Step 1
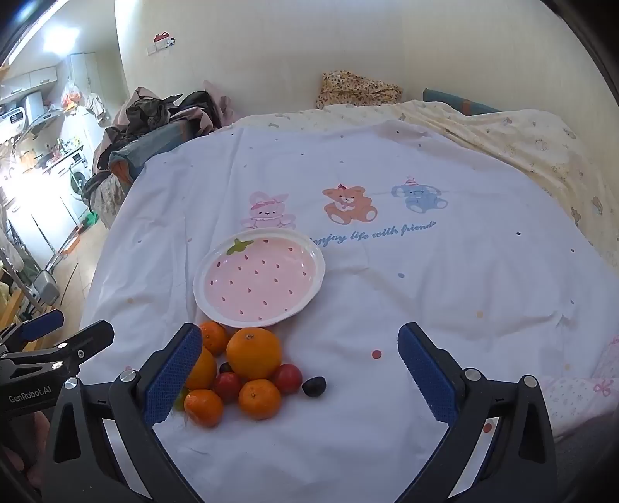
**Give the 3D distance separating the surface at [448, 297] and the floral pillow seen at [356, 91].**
Approximately 158.3 cm

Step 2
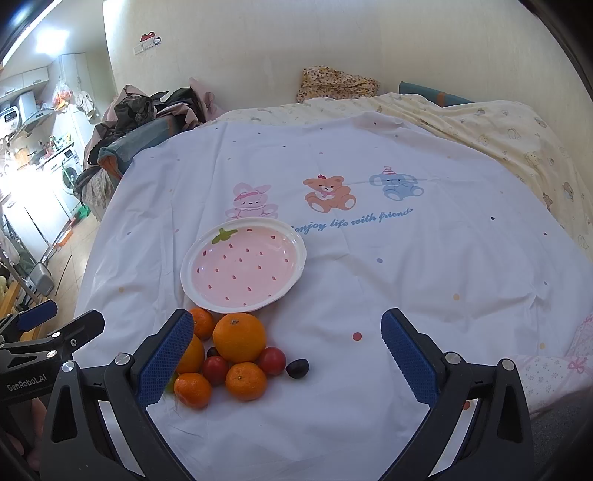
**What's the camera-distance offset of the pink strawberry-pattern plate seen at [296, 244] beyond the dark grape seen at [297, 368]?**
Approximately 14.3 cm

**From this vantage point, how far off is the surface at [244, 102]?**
Approximately 137.5 cm

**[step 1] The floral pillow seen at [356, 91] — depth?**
Approximately 130.7 cm

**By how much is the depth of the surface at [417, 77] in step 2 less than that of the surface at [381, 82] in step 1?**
29.7 cm

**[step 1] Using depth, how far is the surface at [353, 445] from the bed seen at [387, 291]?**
Approximately 20.3 cm

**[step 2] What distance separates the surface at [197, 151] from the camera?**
Approximately 66.8 cm

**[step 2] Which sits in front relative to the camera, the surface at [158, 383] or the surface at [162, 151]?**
The surface at [158, 383]

